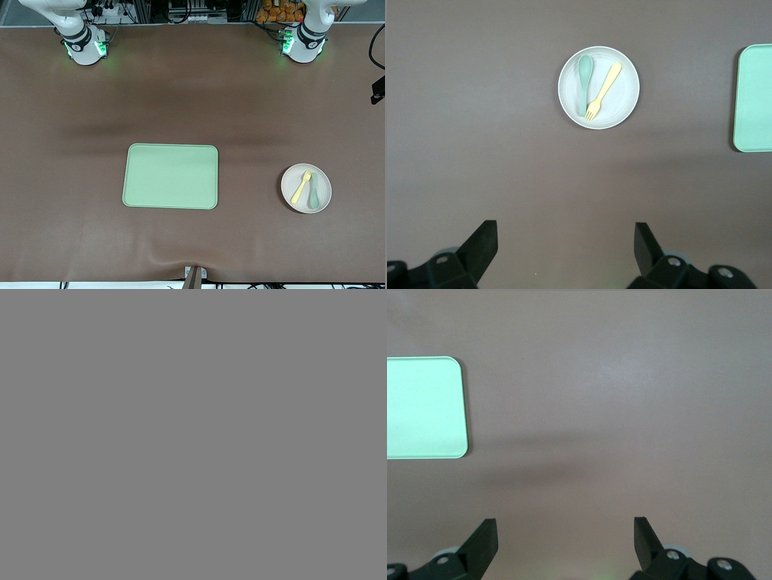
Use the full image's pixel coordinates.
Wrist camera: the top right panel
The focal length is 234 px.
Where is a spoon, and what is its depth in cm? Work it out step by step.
Position in the image: (584, 81)
Endpoints: (585, 55), (585, 111)
Size in pixels = 111 - 55 = 56 px
Real size: about 13.4 cm
Depth = focal length * real size / size in pixels = 234 * 13.4 / 56 = 56.0 cm
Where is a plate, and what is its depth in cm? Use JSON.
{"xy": [621, 102], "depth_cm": 59.2}
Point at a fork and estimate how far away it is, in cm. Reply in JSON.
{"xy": [602, 92], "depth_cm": 58.5}
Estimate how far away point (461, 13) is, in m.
0.568
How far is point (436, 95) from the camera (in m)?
0.596
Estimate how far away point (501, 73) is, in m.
0.587
